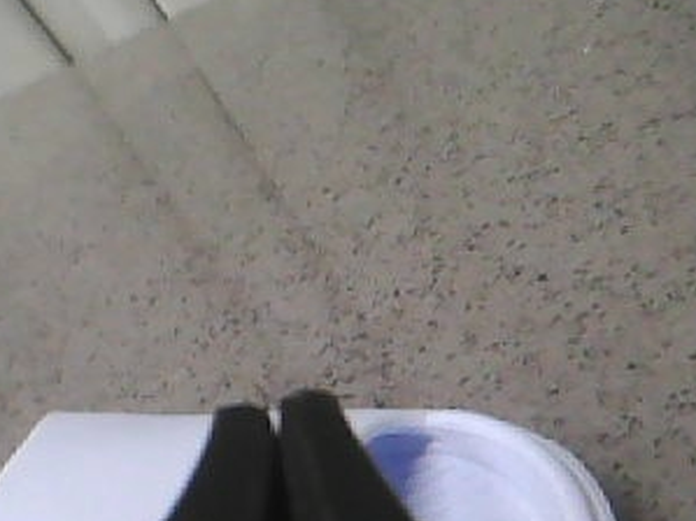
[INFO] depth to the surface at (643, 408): 26 cm
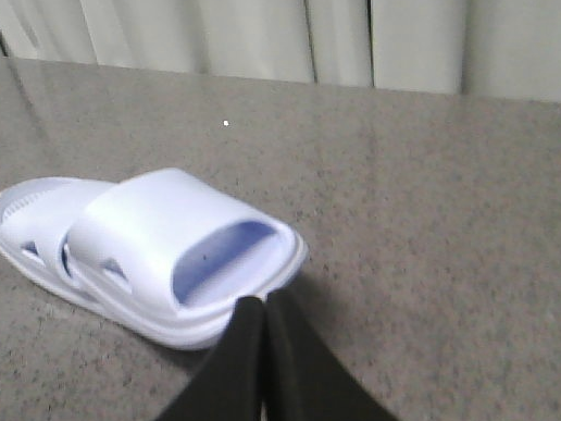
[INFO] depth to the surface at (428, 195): 43 cm
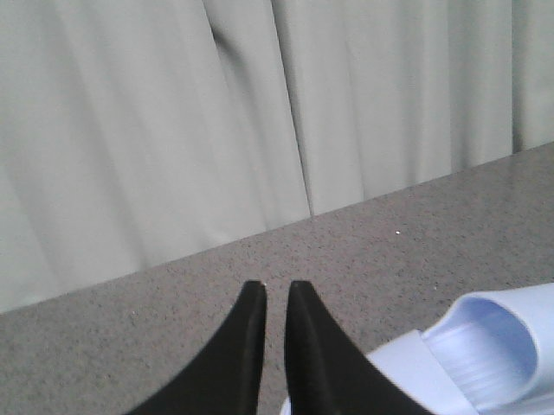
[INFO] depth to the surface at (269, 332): 45 cm
